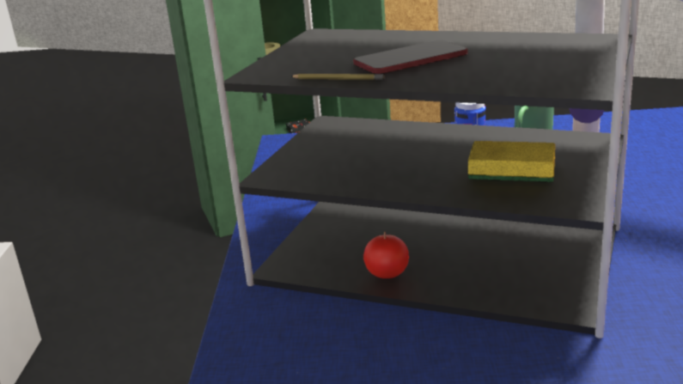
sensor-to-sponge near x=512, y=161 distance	104 cm
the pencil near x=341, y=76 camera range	101 cm
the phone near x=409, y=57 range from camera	106 cm
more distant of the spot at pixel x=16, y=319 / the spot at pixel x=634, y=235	The spot at pixel x=16, y=319
